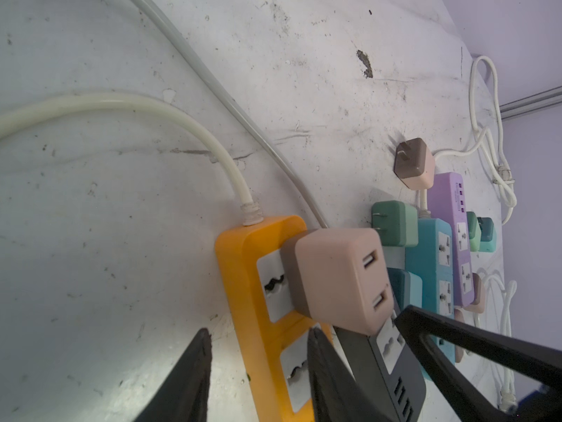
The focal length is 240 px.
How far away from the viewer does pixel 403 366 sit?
207mm

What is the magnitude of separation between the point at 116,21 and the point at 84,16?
1.4cm

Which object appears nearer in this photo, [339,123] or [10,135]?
[10,135]

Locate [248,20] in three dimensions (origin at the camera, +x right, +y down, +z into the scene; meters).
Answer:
(-0.024, -0.129, 0.169)

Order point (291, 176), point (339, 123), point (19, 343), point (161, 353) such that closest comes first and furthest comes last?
point (19, 343) < point (161, 353) < point (291, 176) < point (339, 123)

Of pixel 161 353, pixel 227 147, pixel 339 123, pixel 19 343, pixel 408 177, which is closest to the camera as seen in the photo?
pixel 19 343

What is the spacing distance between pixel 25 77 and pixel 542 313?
89.0 centimetres

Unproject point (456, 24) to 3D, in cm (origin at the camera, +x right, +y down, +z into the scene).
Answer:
(36.5, -36.5, 51.8)

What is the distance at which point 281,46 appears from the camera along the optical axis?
18.9 centimetres

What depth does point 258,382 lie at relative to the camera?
0.454 feet

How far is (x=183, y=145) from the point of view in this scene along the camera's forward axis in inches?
5.26

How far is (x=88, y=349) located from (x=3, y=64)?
0.12 metres

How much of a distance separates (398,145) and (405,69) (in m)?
0.11

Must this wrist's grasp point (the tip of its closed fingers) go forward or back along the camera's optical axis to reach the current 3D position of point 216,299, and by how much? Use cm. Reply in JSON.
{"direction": "forward", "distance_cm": 4.6}

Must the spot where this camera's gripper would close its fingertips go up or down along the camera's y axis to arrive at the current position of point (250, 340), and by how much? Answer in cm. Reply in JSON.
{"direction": "down", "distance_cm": 1.9}

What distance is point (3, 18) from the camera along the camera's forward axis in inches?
3.52

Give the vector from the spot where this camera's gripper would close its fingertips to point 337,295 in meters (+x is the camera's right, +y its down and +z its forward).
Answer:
(0.033, -0.014, 0.014)

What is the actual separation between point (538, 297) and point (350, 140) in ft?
2.21

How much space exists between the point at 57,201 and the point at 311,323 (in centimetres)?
14.3

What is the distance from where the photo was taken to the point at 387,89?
0.966ft

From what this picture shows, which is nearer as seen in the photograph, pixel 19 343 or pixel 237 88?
pixel 19 343

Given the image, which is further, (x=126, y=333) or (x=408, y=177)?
(x=408, y=177)

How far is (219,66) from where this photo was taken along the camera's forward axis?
0.15 m

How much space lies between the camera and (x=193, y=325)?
0.429 feet

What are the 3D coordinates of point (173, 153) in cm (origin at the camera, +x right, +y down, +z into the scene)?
(-6.1, -3.0, 13.0)

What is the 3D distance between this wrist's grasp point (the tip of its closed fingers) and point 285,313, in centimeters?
4.0

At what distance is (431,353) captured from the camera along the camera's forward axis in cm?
13.2
